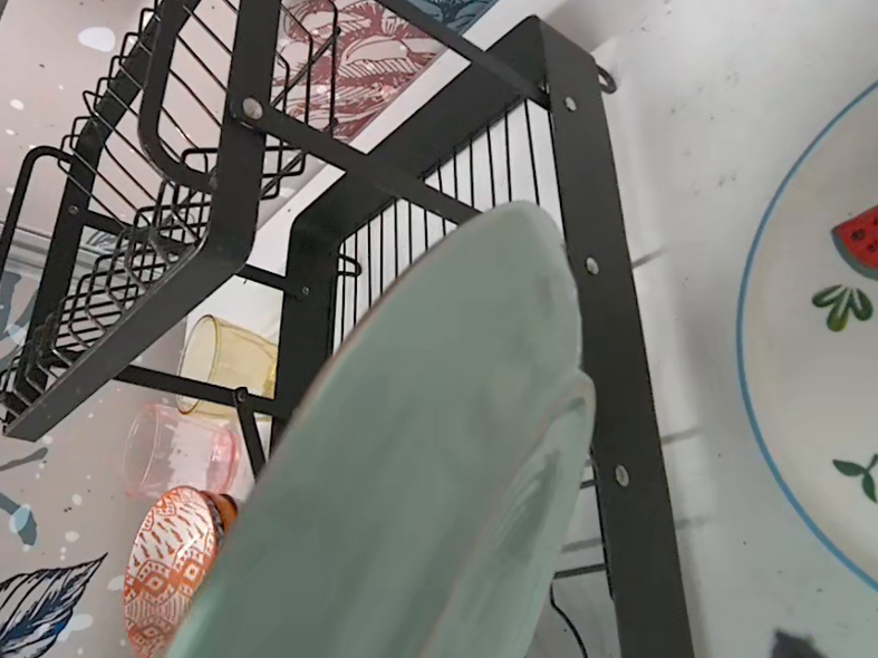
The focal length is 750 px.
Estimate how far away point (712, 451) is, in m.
0.345
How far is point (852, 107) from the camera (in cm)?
30.9
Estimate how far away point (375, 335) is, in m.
0.107
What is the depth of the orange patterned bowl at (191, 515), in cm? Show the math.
Actual size ~ 12.3 cm
Edges: (127, 638), (204, 491)
Apparent size = sqrt((204 - 127)**2 + (638 - 491)**2) = 166 px
Depth = focal length * actual size / apparent size = 750 * 12.3 / 166 = 55.6 cm
